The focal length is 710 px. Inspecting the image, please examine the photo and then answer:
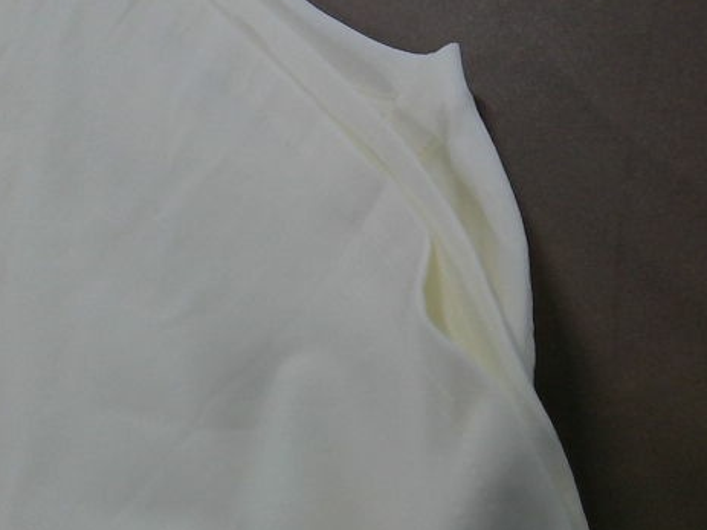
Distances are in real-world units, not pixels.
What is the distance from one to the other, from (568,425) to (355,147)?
12.4 cm

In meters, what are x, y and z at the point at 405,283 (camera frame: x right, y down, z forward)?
(0.018, 0.006, 0.244)

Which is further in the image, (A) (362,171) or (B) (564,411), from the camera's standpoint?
(A) (362,171)

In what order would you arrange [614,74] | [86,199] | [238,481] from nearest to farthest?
[614,74] < [238,481] < [86,199]

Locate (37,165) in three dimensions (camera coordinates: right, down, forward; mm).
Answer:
(-144, -45, 328)

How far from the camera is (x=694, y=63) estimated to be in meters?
0.222

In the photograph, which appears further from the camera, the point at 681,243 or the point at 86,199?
the point at 86,199

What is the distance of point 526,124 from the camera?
0.789 feet

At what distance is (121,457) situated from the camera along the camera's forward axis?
0.276 metres

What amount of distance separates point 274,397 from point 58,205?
0.461 ft

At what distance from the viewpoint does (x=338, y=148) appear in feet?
0.875

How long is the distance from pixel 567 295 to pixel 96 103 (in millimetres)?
224

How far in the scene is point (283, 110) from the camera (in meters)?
0.281

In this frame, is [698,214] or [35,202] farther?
[35,202]

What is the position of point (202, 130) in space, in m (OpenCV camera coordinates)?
(-0.062, -0.056, 0.295)

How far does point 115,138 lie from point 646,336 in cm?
23.1

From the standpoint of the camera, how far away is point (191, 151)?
0.968 feet

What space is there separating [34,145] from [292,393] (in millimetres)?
180

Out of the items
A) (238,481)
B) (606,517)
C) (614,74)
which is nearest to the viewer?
(606,517)

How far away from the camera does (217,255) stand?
0.279m

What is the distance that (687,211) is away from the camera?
8.40 inches

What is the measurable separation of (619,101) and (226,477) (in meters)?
0.188

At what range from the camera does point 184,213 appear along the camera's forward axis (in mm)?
290
